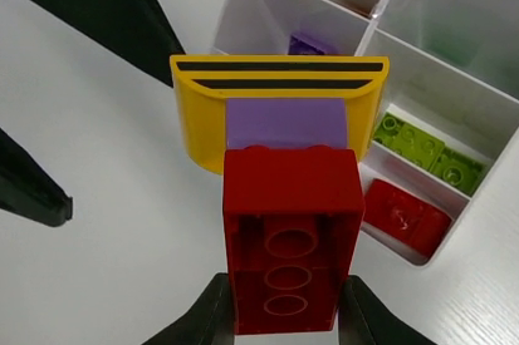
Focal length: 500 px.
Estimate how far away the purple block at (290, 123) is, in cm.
12.9
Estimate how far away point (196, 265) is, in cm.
39.4
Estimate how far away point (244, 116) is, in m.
0.126
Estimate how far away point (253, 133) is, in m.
0.124
